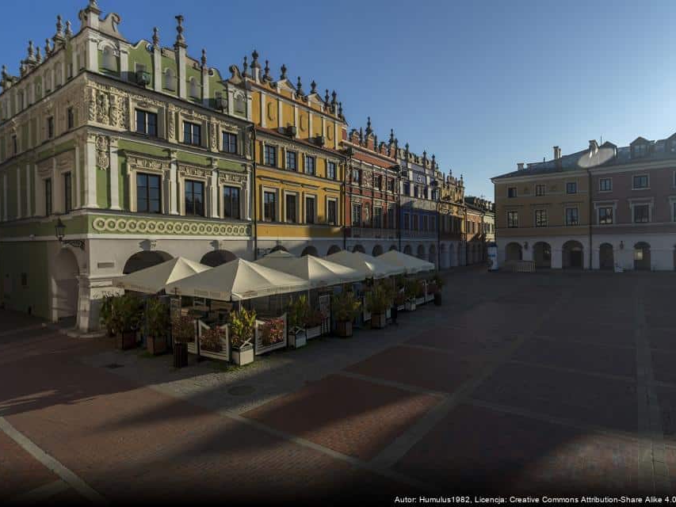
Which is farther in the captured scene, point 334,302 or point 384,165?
point 384,165

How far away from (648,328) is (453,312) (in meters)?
7.58

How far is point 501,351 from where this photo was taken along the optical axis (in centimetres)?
1202

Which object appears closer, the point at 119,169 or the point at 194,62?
the point at 119,169

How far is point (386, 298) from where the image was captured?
16272 mm

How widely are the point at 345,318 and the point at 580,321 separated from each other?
390 inches

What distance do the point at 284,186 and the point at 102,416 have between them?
2024 cm

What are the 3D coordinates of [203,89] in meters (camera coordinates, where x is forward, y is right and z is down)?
(21.70, -7.09, -8.65)

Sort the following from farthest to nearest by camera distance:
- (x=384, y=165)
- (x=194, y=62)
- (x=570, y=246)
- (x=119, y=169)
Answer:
(x=570, y=246) > (x=384, y=165) > (x=194, y=62) > (x=119, y=169)

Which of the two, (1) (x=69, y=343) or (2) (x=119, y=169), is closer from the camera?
(1) (x=69, y=343)

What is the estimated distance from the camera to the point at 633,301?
70.9ft

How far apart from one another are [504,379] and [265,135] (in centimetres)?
2054

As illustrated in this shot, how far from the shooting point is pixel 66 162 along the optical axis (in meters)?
18.4

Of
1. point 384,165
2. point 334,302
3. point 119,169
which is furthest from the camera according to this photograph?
point 384,165

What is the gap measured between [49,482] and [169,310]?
7.60 metres

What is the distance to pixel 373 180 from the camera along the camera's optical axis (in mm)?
36037

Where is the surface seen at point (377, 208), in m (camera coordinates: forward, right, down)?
(36.65, 3.62, -4.06)

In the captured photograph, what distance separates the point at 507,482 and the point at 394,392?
3.64 m

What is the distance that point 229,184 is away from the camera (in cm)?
2309

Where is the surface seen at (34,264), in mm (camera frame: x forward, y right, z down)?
(21053, -15311, 578)

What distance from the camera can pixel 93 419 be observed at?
785 cm

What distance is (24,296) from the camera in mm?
22111

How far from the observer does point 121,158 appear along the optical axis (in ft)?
59.5
